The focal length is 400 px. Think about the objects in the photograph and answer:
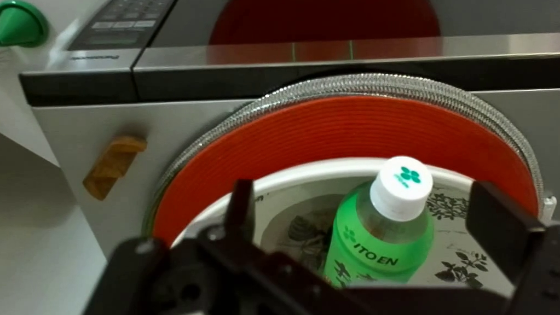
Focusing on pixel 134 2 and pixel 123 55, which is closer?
pixel 123 55

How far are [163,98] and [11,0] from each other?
0.411 metres

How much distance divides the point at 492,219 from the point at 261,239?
0.884 ft

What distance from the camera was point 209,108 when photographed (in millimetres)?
320

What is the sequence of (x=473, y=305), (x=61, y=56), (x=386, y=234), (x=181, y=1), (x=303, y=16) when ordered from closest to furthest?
(x=473, y=305), (x=386, y=234), (x=61, y=56), (x=303, y=16), (x=181, y=1)

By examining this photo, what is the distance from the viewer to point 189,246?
0.117m

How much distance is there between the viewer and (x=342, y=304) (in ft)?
0.261

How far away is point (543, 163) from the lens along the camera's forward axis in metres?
0.354

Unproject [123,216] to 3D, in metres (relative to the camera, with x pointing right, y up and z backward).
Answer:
(-0.152, -0.058, -0.396)

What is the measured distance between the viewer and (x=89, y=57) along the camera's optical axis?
12.74 inches

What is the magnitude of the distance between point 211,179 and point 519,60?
0.260m

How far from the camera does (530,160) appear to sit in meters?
0.344

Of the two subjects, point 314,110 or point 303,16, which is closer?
point 314,110

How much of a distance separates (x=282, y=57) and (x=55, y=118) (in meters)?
0.189

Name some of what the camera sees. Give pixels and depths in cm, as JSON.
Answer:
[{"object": "ITO EN bottle", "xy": [381, 241], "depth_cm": 24.3}]

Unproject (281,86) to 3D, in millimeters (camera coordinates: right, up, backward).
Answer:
(1, 55, -309)

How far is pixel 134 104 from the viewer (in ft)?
1.047

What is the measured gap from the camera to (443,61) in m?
0.298
